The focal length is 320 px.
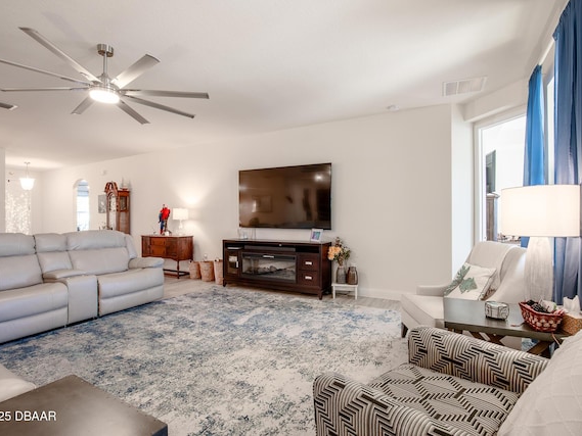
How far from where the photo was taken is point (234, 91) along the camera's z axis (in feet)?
12.0

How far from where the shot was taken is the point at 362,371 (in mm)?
2301

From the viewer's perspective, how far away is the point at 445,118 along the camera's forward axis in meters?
4.00

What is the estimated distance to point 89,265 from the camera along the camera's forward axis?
13.0ft

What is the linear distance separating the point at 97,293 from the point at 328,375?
11.0ft

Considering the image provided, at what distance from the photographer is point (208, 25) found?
238 cm

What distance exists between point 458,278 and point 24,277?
4.33 m

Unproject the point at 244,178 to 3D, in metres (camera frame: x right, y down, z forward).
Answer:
(-0.79, -0.69, 5.50)

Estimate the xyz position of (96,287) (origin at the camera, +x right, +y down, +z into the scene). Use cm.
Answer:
(-216, 77, 358)

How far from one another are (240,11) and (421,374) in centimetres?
249

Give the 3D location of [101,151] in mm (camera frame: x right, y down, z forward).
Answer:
(-4005, -1411, 6826)

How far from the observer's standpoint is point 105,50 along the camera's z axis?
269 cm

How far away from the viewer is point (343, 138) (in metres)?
4.70

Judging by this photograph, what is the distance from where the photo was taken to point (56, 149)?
6645 mm

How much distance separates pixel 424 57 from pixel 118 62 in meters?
2.82

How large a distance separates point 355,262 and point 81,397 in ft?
12.5

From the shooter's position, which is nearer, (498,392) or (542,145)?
(498,392)

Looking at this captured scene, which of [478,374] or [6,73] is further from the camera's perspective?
[6,73]

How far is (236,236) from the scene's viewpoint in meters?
5.85

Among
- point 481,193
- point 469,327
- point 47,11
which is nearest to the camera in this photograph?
point 469,327

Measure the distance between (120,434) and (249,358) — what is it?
5.10ft

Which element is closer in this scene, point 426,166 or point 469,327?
point 469,327

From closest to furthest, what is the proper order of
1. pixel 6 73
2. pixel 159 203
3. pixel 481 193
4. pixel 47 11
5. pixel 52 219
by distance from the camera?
pixel 47 11
pixel 6 73
pixel 481 193
pixel 159 203
pixel 52 219
